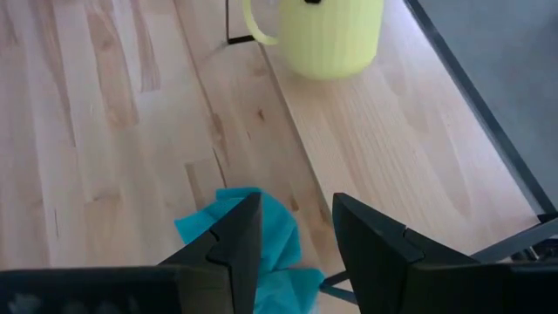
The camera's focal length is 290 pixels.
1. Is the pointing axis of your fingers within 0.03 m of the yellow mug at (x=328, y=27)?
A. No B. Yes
A
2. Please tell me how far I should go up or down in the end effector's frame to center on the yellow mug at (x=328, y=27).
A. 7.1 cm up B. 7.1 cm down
A
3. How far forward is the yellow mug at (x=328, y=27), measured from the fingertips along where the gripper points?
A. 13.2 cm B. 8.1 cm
A
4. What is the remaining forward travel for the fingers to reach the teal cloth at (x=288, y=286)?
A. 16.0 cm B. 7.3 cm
A
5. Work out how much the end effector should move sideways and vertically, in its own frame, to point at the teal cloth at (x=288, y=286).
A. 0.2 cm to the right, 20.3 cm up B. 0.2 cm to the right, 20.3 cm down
B
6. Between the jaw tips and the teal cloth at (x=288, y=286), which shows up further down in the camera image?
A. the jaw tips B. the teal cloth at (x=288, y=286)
B
